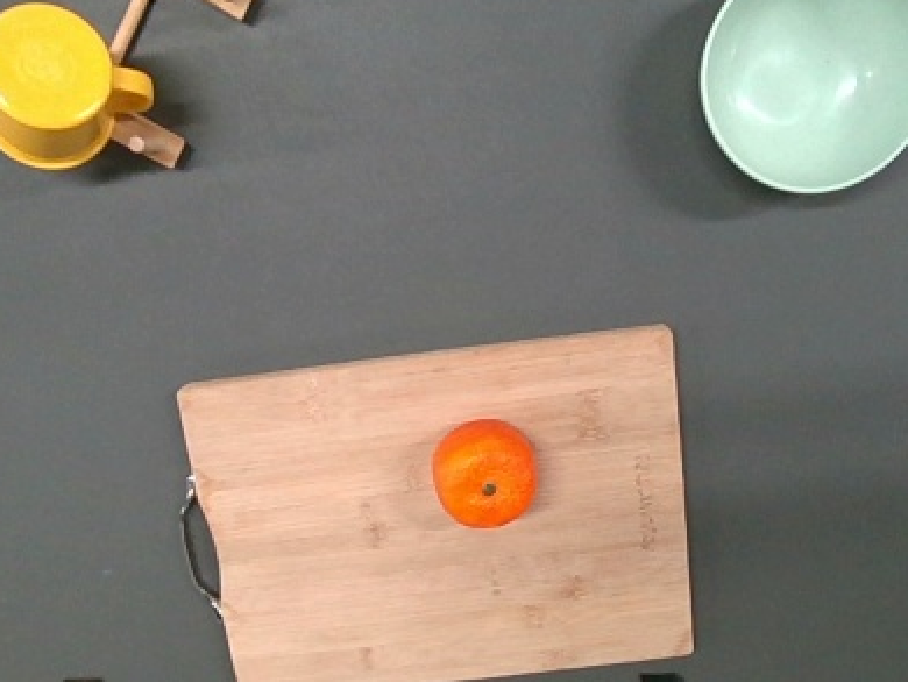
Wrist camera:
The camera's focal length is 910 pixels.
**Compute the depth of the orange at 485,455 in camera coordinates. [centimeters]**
Close to 55.4cm.

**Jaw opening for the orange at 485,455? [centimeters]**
I'd put it at 6.4cm.

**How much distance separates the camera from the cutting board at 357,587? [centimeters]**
Roughly 63.2cm.

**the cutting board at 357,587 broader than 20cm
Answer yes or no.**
Yes

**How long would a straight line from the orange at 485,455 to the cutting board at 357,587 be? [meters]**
I get 0.152m.

